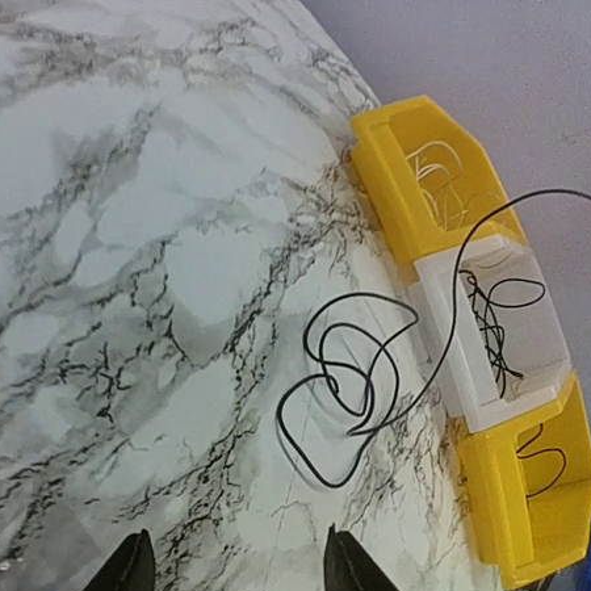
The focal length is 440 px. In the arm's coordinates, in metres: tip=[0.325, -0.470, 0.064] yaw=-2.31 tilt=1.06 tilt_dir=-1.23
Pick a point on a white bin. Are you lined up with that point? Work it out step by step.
White bin: at (535, 342)
Going straight down, the gripper lands at: (137, 544)
Offset right in the picture ≈ 0.358 m
Offset up in the picture ≈ 0.141 m
Picture right, in the arm's axes = (cos(yaw), sin(yaw)) = (cos(-2.31), sin(-2.31)) = (-0.674, -0.739)
Picture up, in the arm's axes = (-sin(yaw), cos(yaw)) = (0.739, -0.674)
Move = offset right · picture right + offset up · picture up = 0.358 · (-0.674, -0.739) + 0.141 · (0.739, -0.674) = (-0.137, -0.360) m
Goal = tip + move = (0.325, -0.470) + (-0.137, -0.360) = (0.188, -0.830) m
Length of the move = √((-0.137)² + (-0.360)²) = 0.385 m
Lined up (within 0.02 m)? 0.385 ≥ 0.02, so no
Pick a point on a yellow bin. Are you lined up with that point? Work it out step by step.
Yellow bin: at (511, 504)
Going straight down, the gripper lands at: (137, 544)
Offset right in the picture ≈ 0.241 m
Offset up in the picture ≈ 0.000 m
Picture right, in the arm's axes = (cos(yaw), sin(yaw)) = (cos(-2.31), sin(-2.31)) = (-0.674, -0.739)
Picture up, in the arm's axes = (-sin(yaw), cos(yaw)) = (0.739, -0.674)
Move = offset right · picture right + offset up · picture up = 0.241 · (-0.674, -0.739) + 0.000 · (0.739, -0.674) = (-0.162, -0.178) m
Goal = tip + move = (0.325, -0.470) + (-0.162, -0.178) = (0.163, -0.648) m
Length of the move = √((-0.162)² + (-0.178)²) = 0.241 m
Lined up (within 0.02 m)? 0.241 ≥ 0.02, so no
